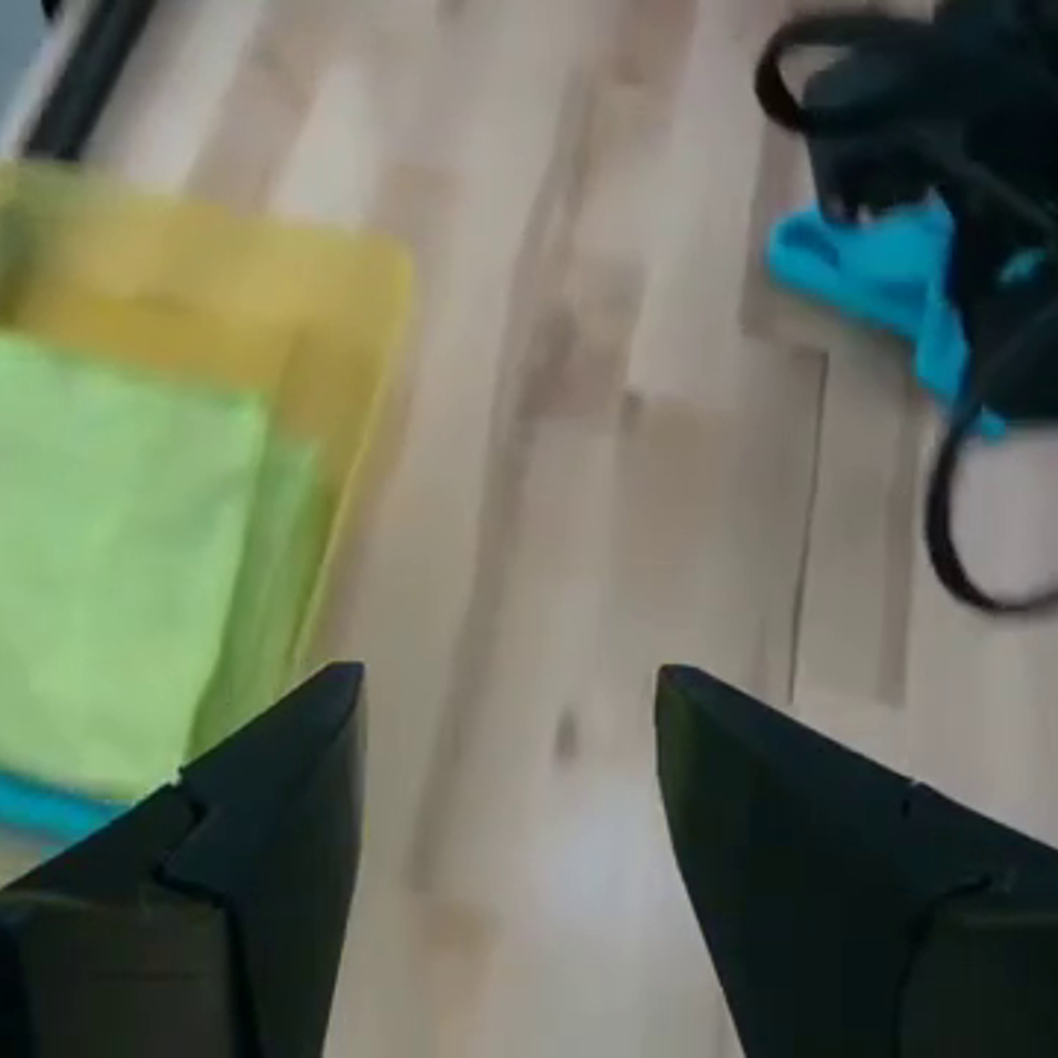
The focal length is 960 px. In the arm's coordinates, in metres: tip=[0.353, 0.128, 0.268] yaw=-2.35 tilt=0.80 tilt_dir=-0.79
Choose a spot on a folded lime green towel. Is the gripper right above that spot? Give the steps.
Folded lime green towel: pixel (48, 559)
Spot straight below the gripper: (453, 903)
Offset right in the picture ≈ -0.139 m
Offset up in the picture ≈ 0.106 m
Picture right, in the arm's axes = (cos(yaw), sin(yaw)) = (cos(-2.35), sin(-2.35)) = (-0.703, -0.711)
Picture up, in the arm's axes = (-sin(yaw), cos(yaw)) = (0.711, -0.703)
Move = offset right × picture right + offset up × picture up = -0.139 × (-0.703, -0.711) + 0.106 × (0.711, -0.703) = (0.173, 0.024) m
Target = tip + move = (0.353, 0.128) + (0.173, 0.024) = (0.526, 0.152) m
Length of the move = √(0.173² + 0.024²) = 0.175 m
Lined up (within 0.02 m)? 0.175 ≥ 0.02, so no
